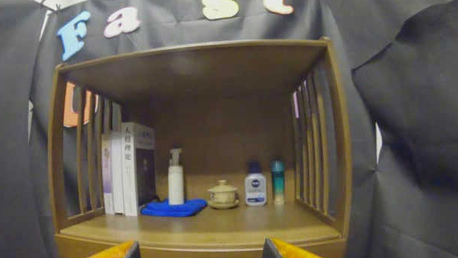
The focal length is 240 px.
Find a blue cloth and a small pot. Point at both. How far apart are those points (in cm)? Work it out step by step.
Blue cloth: pixel (158, 209), depth ≈ 66.8 cm
Small pot: pixel (222, 193), depth ≈ 74.2 cm
Offset across the image ≈ 19.1 cm
Depth offset = 74.2 - 66.8 = 7.4 cm
Total distance = √(offset across the image² + depth offset²) = √(19.1² + 7.4²) = 20.5 cm
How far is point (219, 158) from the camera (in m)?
0.86
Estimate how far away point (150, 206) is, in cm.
67.8
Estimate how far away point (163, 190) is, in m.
0.86
